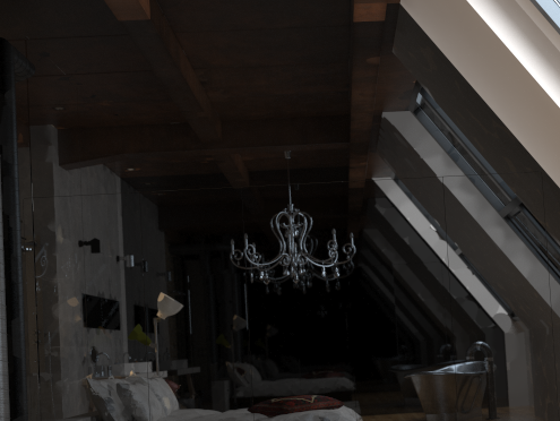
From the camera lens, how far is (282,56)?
6.76 meters

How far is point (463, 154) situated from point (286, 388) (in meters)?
1.93

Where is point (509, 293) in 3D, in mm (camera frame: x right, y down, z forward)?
(1504, 541, 6453)

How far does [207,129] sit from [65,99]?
0.94 meters

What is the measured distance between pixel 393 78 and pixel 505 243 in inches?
52.1

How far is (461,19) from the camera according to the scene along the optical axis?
233 inches

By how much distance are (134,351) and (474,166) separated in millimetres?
2524

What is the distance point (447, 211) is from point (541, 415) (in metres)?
1.48

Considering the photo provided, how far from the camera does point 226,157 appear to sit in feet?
22.0

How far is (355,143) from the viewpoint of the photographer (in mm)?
6654

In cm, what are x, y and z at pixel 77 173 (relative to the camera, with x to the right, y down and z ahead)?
(-130, -23, 674)

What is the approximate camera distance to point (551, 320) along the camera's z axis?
641 cm

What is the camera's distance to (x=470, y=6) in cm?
563

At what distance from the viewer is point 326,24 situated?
678cm

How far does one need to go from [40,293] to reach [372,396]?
224 cm

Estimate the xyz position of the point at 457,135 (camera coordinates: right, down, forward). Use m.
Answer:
(1.18, -0.50, 6.62)

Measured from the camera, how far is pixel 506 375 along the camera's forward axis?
6383 millimetres

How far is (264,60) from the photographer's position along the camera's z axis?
22.2ft
